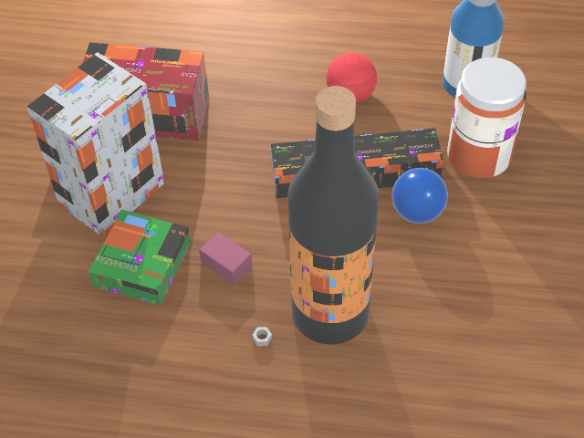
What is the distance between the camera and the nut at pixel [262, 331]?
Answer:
I'd say 1.008 m.
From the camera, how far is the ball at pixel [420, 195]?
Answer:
Its depth is about 1.044 m.
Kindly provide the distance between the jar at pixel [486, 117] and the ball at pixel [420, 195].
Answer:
I'd say 0.101 m.
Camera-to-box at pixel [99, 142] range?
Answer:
That's 0.988 m.
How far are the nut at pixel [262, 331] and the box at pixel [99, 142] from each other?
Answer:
My estimate is 0.237 m.
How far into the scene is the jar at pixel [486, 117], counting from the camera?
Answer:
The depth is 1.037 m.
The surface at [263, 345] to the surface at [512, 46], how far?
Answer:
It's about 0.492 m.
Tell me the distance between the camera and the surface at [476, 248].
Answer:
I'd say 1.067 m.
